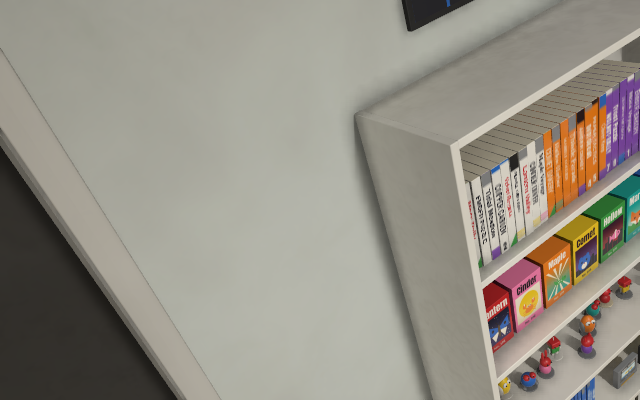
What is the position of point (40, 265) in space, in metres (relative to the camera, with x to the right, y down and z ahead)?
(-0.455, 0.107, 0.822)

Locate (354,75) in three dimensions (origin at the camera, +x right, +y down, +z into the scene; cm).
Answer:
(6.0, -21.6, 87.5)

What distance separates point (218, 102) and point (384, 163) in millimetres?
309

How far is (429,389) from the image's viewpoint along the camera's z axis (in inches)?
51.37

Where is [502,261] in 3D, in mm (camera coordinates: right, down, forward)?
(320, 108, 886)

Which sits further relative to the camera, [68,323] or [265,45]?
[68,323]

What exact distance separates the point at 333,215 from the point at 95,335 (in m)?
0.48

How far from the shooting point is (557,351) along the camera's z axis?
50.21 inches

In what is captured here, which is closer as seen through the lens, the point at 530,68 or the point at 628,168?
the point at 530,68

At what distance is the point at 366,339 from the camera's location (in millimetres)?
1116

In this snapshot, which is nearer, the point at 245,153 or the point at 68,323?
the point at 245,153

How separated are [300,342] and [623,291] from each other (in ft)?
3.04

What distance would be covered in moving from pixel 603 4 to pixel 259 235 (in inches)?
31.67

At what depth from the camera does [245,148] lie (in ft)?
2.67

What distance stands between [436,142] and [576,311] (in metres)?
0.60

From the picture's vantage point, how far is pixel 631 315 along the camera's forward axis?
4.335 ft

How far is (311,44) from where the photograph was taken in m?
0.81

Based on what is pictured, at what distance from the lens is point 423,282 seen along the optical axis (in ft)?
3.31

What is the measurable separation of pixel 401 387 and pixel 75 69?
3.291 ft

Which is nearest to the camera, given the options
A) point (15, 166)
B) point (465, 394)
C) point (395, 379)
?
point (15, 166)

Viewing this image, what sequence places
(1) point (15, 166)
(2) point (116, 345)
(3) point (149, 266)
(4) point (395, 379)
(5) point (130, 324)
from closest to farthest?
(1) point (15, 166) < (3) point (149, 266) < (5) point (130, 324) < (2) point (116, 345) < (4) point (395, 379)

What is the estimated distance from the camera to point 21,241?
2.610ft

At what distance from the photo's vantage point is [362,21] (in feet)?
2.78
